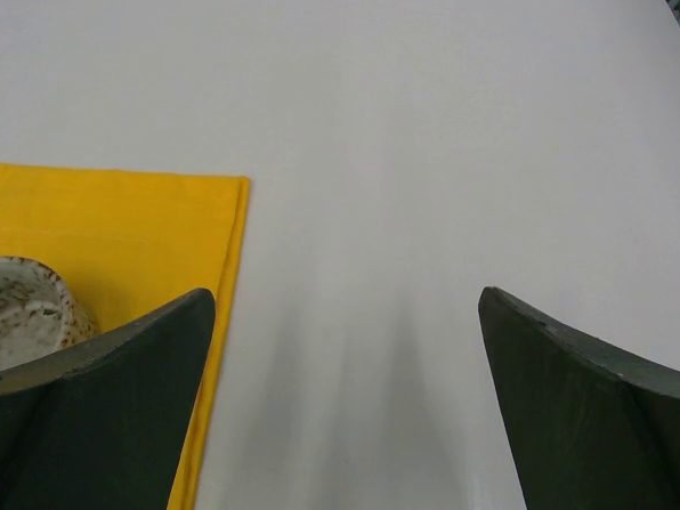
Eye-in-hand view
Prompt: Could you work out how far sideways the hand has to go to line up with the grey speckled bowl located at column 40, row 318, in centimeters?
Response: About 14.9 cm to the left, I think.

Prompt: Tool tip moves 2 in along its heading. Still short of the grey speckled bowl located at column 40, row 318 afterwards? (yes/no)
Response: no

